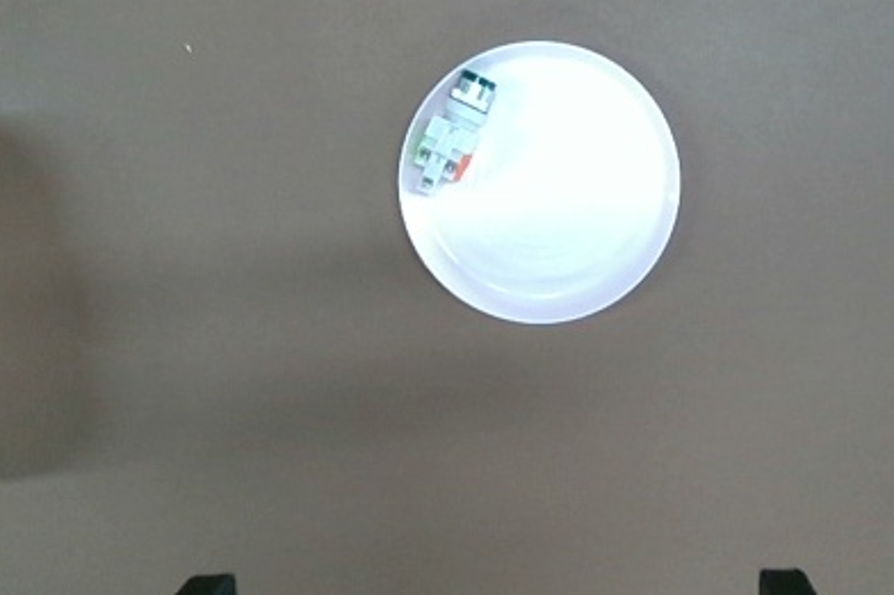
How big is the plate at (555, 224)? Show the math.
Real size ≈ 18.4 cm
Opposite edges: (539, 42), (539, 322)
Size in the image = 322 − 42 = 280 px
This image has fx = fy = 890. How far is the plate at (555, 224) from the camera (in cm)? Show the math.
Distance from the camera = focal length × real size ÷ size in the image = 890 × 18.4 ÷ 280 = 58.5 cm
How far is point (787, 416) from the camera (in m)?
0.611
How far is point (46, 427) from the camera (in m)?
0.627
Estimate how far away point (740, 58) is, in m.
0.577
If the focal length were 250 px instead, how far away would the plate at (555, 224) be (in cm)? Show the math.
Distance from the camera = focal length × real size ÷ size in the image = 250 × 18.4 ÷ 280 = 16.4 cm
